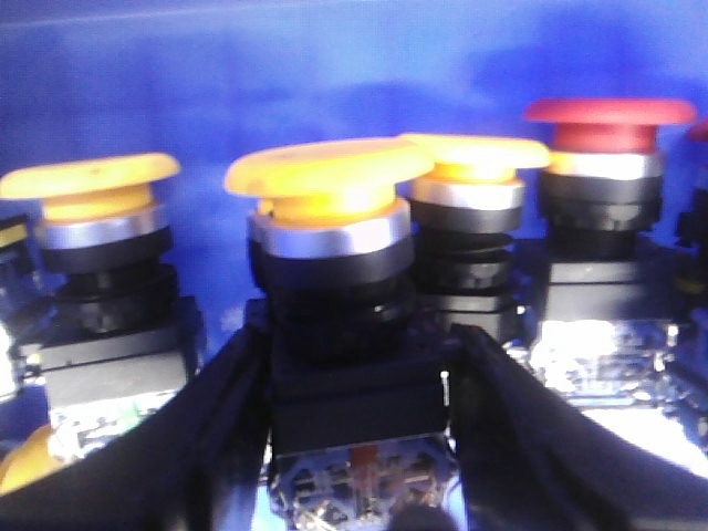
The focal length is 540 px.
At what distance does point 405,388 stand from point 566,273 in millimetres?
56

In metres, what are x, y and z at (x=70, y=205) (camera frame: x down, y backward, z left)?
(-0.008, -0.117, 0.061)

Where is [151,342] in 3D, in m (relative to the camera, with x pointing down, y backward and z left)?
(0.023, -0.126, 0.047)

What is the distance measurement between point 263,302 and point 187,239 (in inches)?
1.54

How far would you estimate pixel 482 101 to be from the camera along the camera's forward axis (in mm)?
149

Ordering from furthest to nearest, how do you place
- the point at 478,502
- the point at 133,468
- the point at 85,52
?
the point at 85,52
the point at 478,502
the point at 133,468

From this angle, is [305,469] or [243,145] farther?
[243,145]

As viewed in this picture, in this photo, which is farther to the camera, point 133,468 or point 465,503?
point 465,503

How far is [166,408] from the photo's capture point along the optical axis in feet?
0.275

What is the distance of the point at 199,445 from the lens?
73 mm

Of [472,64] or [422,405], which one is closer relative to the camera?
[422,405]

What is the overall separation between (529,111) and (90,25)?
112 mm

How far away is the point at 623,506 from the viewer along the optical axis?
5.8 centimetres

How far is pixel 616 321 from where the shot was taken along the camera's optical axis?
135 millimetres

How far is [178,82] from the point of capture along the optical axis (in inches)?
5.63

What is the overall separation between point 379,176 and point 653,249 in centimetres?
8.3

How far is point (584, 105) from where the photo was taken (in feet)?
0.417

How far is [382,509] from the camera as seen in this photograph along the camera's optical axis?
0.107m

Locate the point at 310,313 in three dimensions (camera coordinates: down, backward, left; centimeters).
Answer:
(1.4, -10.2, 0.8)

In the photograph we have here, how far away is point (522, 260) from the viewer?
142 millimetres

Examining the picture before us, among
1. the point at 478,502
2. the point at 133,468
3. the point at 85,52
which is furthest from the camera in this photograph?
the point at 85,52

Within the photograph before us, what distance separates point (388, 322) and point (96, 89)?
0.099 meters
